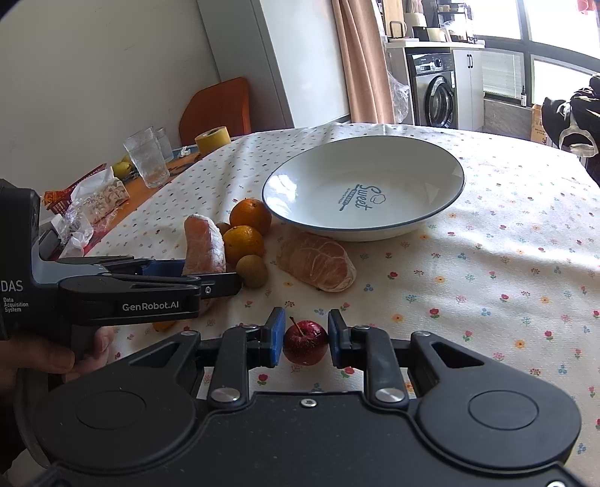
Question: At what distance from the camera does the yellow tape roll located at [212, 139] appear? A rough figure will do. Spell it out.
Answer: Fifty-seven centimetres.

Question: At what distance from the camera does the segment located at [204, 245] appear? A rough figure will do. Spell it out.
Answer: Twenty-two centimetres.

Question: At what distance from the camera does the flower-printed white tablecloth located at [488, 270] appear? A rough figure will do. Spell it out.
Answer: Nineteen centimetres.

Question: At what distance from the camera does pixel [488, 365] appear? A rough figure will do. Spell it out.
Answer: Six centimetres.

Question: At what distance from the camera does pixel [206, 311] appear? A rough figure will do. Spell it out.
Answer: Twenty-two centimetres.

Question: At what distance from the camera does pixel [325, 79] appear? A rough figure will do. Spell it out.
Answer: One hundred three centimetres.

